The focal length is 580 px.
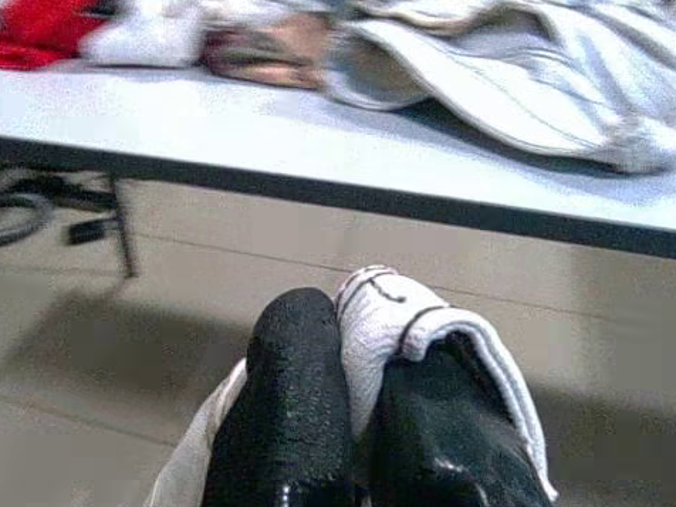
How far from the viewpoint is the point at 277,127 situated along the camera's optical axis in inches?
13.38

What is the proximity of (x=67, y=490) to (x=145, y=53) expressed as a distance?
749mm

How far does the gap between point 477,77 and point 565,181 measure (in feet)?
0.26

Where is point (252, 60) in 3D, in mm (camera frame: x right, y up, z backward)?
(-60, 133, -402)

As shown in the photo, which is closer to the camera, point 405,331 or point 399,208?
point 405,331

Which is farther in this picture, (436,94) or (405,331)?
(436,94)

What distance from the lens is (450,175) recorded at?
306 millimetres

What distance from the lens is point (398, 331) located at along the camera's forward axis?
70mm

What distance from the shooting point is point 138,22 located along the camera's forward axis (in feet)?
1.32

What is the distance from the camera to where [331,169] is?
30.6cm

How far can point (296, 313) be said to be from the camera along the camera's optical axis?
3.08 inches

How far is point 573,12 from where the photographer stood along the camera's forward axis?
14.74 inches

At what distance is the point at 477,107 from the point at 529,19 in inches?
4.03

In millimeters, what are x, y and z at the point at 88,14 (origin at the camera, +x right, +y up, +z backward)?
(-179, 171, -409)

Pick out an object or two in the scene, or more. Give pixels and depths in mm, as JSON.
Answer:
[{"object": "white garment", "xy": [392, 318], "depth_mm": 72}]

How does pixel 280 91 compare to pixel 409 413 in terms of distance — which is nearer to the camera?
pixel 409 413

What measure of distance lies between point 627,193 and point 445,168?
91 millimetres

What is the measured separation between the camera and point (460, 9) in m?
0.44
